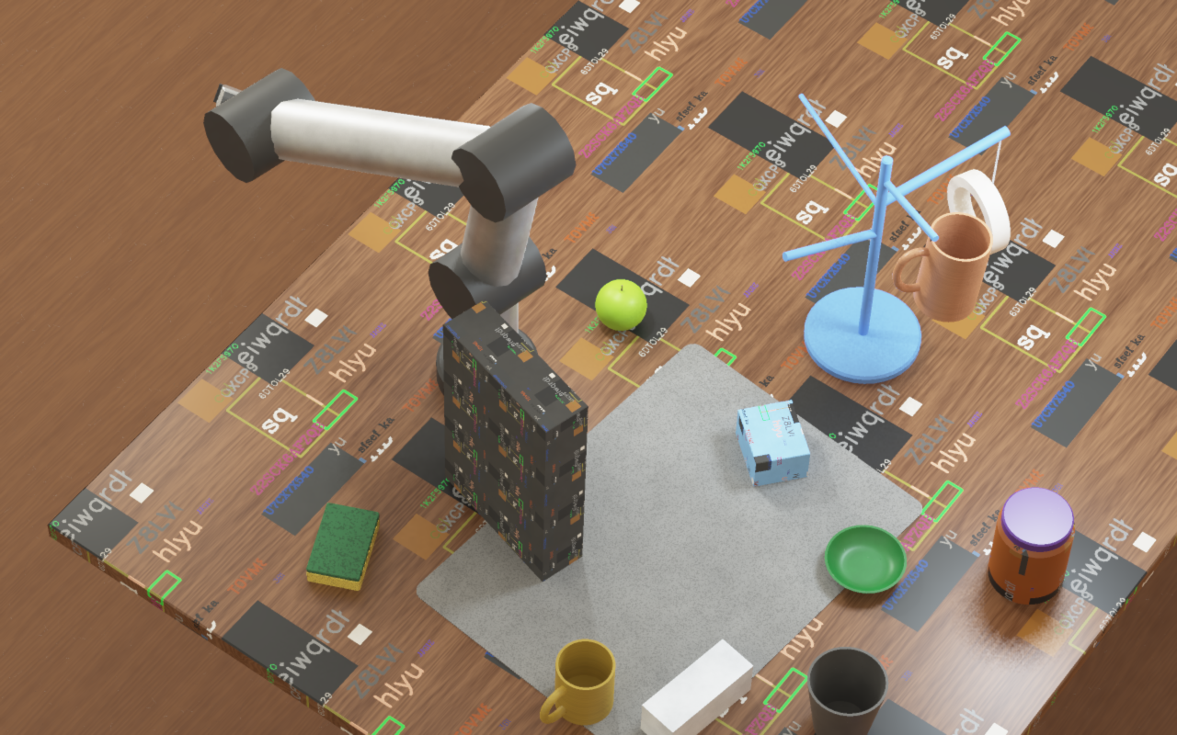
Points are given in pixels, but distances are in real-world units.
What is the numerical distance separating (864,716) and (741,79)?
40.35 inches

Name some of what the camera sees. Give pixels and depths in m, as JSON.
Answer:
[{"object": "box", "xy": [772, 443], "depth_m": 4.172}]

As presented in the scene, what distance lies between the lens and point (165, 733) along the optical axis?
4.711m

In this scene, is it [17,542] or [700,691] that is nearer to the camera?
[700,691]

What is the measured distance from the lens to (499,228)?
3.968 meters

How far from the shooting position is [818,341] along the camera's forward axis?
431.1 centimetres

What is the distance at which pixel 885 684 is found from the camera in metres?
3.924

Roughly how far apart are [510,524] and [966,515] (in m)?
0.546

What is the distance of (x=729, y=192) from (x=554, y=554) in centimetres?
62.9

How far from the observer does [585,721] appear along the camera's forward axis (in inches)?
156.80

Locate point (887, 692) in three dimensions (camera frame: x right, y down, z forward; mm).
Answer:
(342, 372, 4027)

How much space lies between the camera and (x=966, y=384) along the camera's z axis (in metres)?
4.294

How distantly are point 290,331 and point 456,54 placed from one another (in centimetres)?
122.9

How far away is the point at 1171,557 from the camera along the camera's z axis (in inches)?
193.70

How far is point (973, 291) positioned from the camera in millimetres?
4081

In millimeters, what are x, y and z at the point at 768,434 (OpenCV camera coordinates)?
(213, 79, 4180)

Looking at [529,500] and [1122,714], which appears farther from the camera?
[1122,714]

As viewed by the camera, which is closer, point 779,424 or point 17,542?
point 779,424
